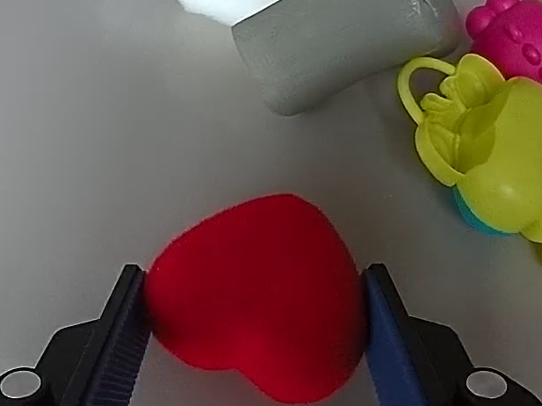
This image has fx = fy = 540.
1. If the hand sits mid-frame, which side of it, left or right, has less room to spare because of the grey block seen at [384, 10]?
right
2. Were this image turned on its side counterclockwise, would the grey block seen at [384, 10] be shown above or below the red heart?
above
3. With y measured downward from the top of the image, whose center has the higher y number, the red heart or the grey block seen at [384, 10]?
the red heart
4. If this picture were rotated 90 degrees clockwise, which of the grey block seen at [384, 10] or the red heart would be further left?
the red heart
